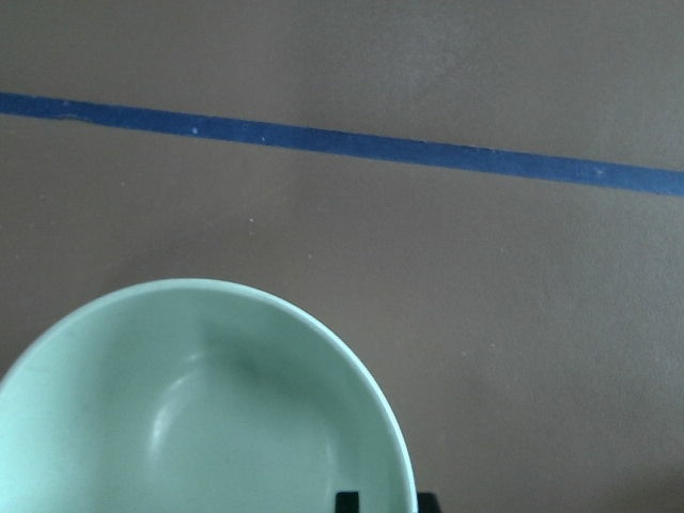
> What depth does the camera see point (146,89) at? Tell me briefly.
Looks like 21.5 cm.
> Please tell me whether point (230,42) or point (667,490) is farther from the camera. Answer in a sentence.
It would be point (230,42).
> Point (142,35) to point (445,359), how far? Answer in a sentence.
It's about 19.0 cm.
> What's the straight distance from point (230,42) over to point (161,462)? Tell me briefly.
Roughly 17.5 cm in a straight line.
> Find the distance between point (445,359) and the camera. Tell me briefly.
About 19.5 cm from the camera.
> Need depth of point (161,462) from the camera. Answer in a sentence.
Its depth is about 18.9 cm.
